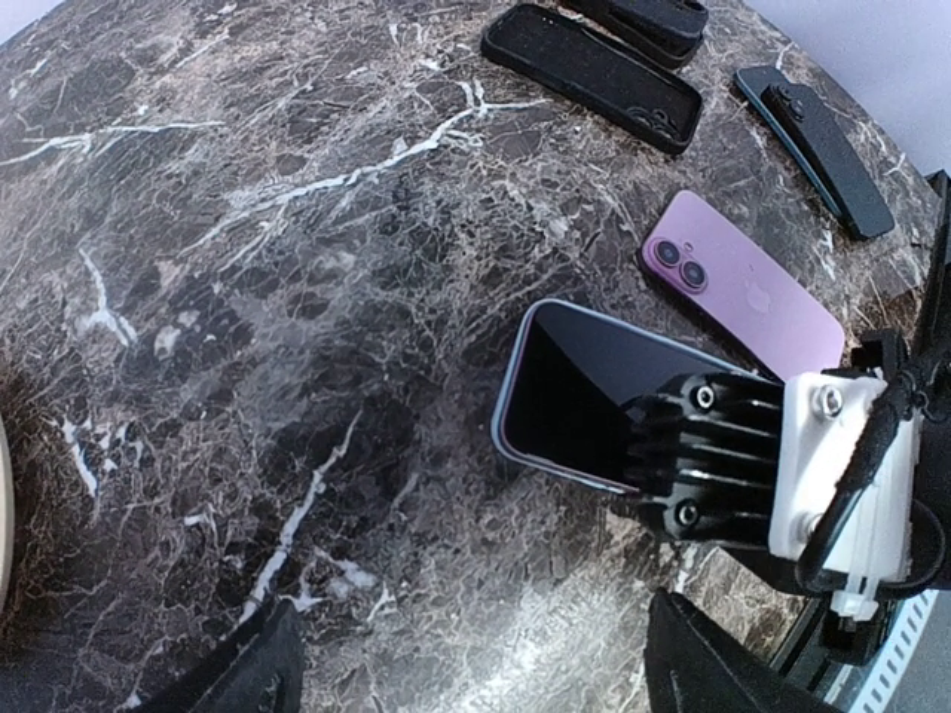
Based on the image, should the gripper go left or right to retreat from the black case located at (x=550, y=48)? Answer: Left
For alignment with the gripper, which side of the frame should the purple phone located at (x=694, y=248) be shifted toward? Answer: Left
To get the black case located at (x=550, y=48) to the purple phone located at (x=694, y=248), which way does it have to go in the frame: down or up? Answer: Down
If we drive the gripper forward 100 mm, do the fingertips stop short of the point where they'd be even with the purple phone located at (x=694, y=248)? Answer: Yes
